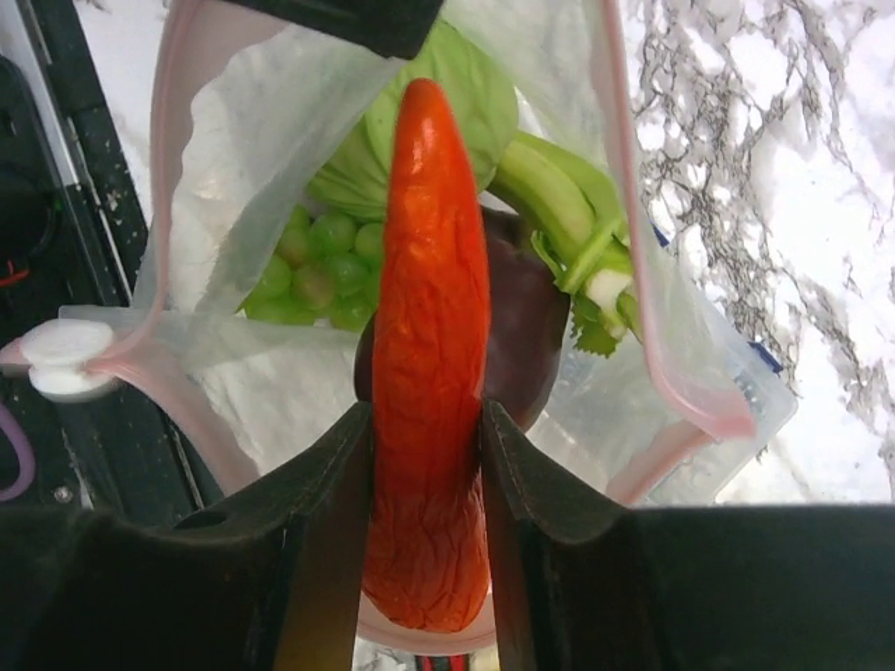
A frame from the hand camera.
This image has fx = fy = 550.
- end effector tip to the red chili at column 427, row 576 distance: 42 millimetres
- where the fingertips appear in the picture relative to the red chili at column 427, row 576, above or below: above
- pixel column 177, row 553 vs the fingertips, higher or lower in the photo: lower
